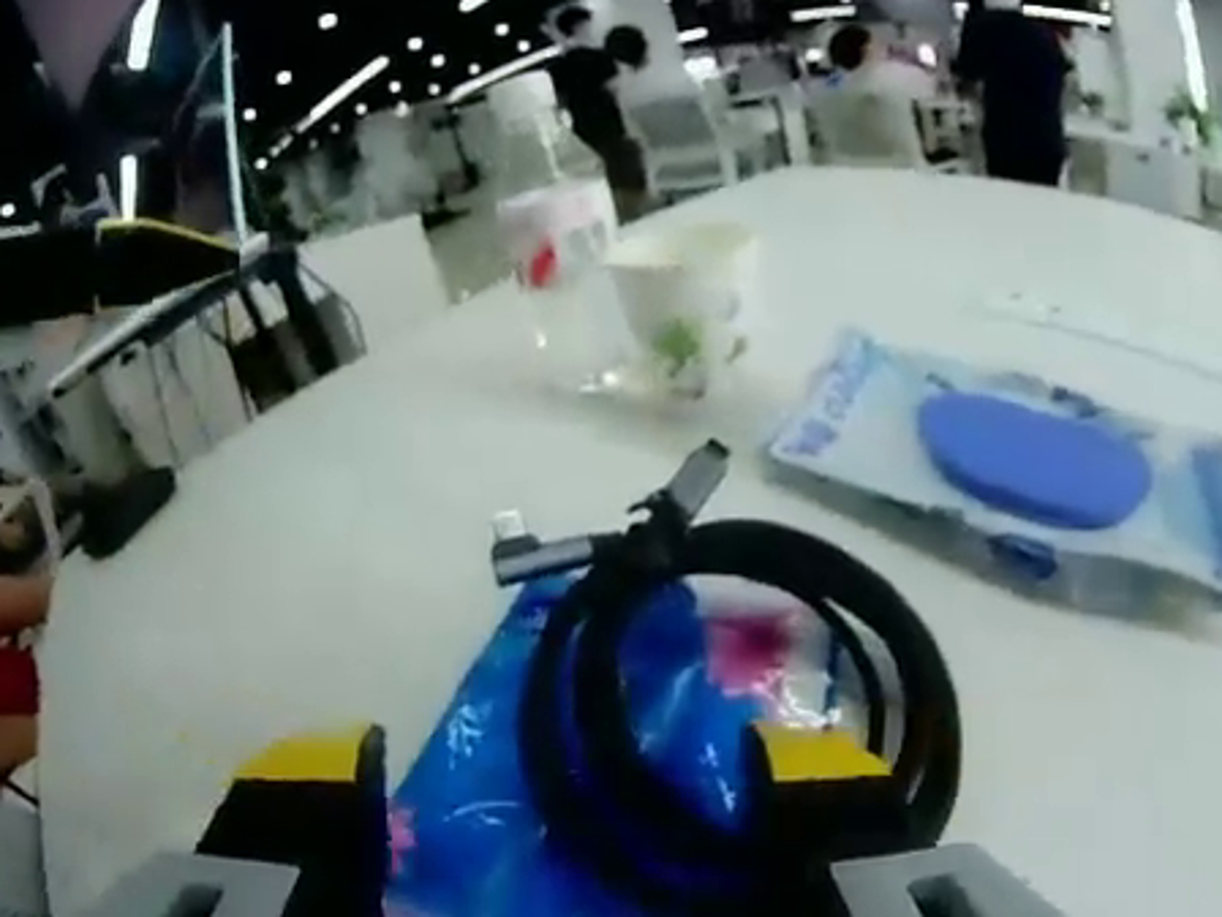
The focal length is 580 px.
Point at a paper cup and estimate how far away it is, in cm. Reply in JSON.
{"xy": [687, 281], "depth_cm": 22.2}
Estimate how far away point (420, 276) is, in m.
1.998
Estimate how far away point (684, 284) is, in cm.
22.3
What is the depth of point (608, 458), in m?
0.260
